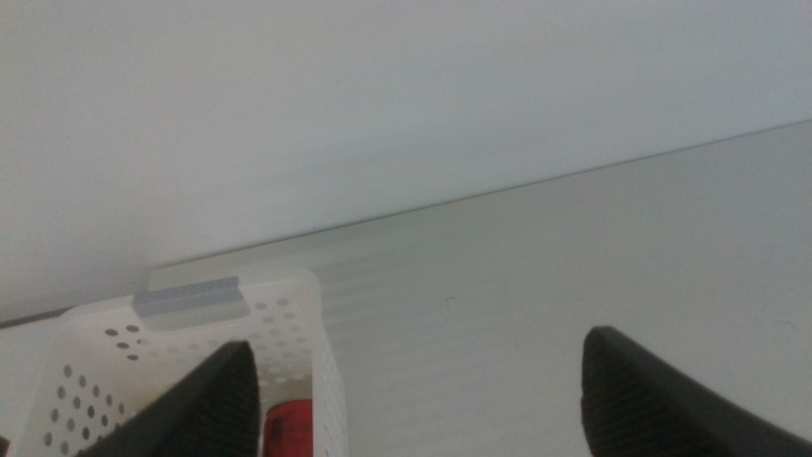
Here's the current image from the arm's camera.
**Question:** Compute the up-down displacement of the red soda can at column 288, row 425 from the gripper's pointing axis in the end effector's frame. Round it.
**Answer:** 23 cm down

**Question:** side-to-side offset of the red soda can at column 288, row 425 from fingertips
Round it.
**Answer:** 9 cm left

